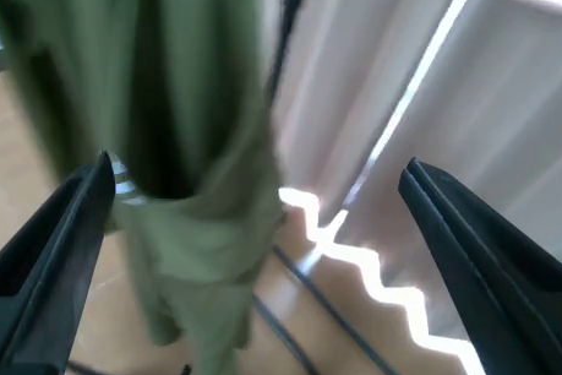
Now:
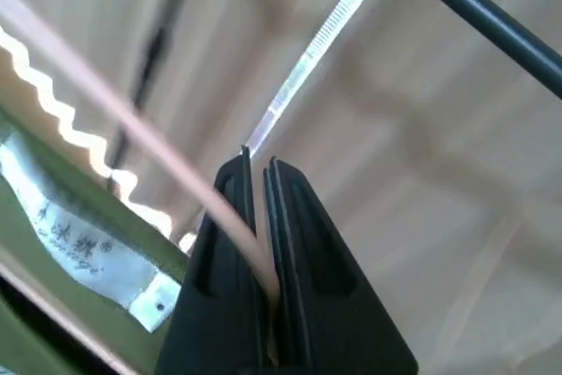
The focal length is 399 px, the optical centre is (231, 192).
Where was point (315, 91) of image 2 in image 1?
[488, 12]
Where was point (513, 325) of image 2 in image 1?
out of view
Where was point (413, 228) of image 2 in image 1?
out of view
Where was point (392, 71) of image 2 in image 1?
out of view
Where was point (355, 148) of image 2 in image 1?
[552, 72]
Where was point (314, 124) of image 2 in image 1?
[489, 54]
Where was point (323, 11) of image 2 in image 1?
out of view
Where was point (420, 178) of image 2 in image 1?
out of view
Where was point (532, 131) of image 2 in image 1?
out of view
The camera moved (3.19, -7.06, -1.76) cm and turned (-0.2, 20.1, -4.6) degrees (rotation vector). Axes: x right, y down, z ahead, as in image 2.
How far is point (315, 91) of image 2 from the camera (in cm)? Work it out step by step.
Same point in image 1: (488, 12)
Lens distortion: small
Without the rotation = (488, 12) rotated by (0.2, -20.1, 4.6) degrees = (332, 49)
Disparity in y = 49 − 91 = -42 px
Pixels from centre = 49 − 192 = -143 px
Depth = (focal length × move down − pixels from centre × move ahead) / disparity = (399 × (-7.06) − (-143) × (-1.76)) / (-42) = (-2816.94 − 251.68) / (-42) = -3068.62 / (-42) = 73.1 cm
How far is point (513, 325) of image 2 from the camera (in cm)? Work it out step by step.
Same point in image 1: out of view, so can't triangulate
Estimated depth ≈ 67.6 cm
